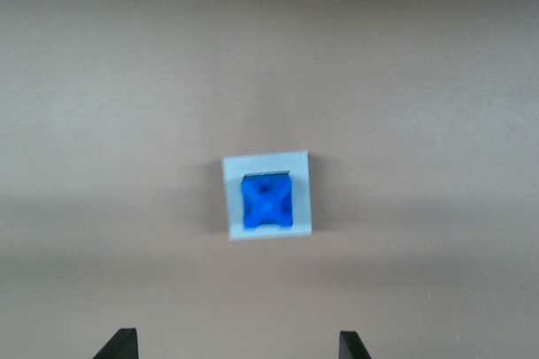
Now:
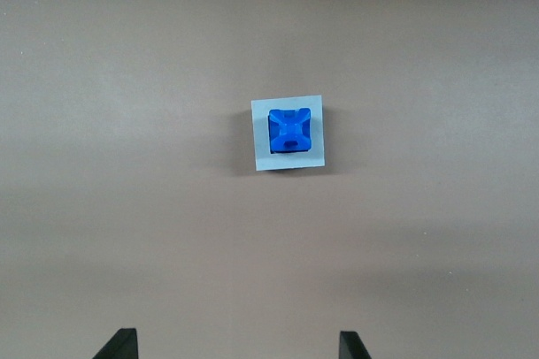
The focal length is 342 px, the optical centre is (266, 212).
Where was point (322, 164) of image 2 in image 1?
[309, 229]
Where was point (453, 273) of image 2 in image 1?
[461, 339]
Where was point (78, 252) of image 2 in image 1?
[34, 317]
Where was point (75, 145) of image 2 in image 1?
[27, 199]
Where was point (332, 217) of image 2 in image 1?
[322, 278]
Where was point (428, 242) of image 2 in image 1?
[433, 305]
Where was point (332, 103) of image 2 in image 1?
[321, 151]
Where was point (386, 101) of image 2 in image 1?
[383, 147]
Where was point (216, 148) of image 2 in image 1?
[188, 201]
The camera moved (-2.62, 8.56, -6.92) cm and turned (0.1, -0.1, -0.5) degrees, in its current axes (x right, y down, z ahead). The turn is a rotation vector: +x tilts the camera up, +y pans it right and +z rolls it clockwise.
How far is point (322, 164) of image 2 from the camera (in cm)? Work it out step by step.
Same point in image 1: (309, 229)
Lens distortion: small
With the camera's turn undone = (309, 229) rotated by (-0.1, 0.1, 0.5) degrees = (309, 230)
Shift in y = 230 − 164 = 66 px
Pixels from centre = 230 − 212 = 18 px
Depth = (focal length × move down − pixels from centre × move ahead) / shift = (342 × 8.56 − 18 × (-6.92)) / 66 = (2927.52 − (-124.56)) / 66 = 3052.08 / 66 = 46.2 cm
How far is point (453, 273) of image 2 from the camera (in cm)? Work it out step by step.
Same point in image 1: (461, 339)
Lens distortion: small
With the camera's turn undone = (461, 339) rotated by (-0.1, 0.1, 0.5) degrees = (461, 342)
Shift in y = 342 − 273 = 69 px
Pixels from centre = 342 − 212 = 130 px
Depth = (focal length × move down − pixels from centre × move ahead) / shift = (342 × 8.56 − 130 × (-6.92)) / 69 = (2927.52 − (-899.6)) / 69 = 3827.12 / 69 = 55.5 cm
